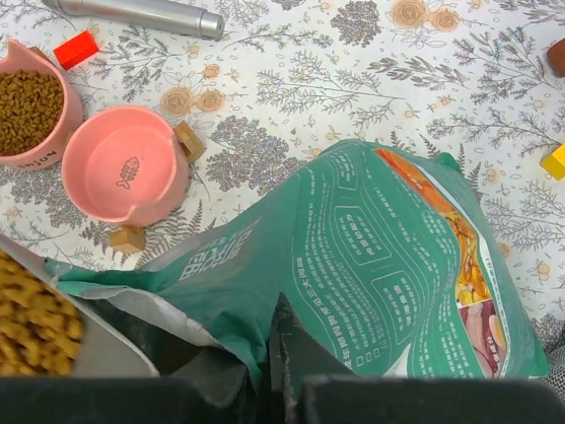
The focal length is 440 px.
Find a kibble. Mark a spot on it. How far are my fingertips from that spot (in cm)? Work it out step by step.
Where the fingertips would meet: pixel (267, 302), depth ≈ 14.9 cm
Kibble: pixel (22, 101), depth ≈ 48.5 cm
Forward = object depth − fingertip depth = 48.5 − 14.9 = 33.6 cm
Right of the fingertips ≈ -27.5 cm
Down from the fingertips ≈ -18.2 cm
Straight-line distance = √(forward² + right² + down²) = √(33.6² + (-27.5)² + (-18.2)²) = 47.1 cm
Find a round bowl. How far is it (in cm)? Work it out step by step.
Location: (124, 157)
Edge pixels: (96, 115), (150, 223)
Apparent span = √((150 − 96)² + (223 − 115)²) = 121 px
Physical span ≈ 13.2 cm
Depth = focal length × physical span / apparent span = 440 × 13.2 / 121 = 48.0 cm
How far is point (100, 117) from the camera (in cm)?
46.5
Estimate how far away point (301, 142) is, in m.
0.487
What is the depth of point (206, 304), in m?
0.109
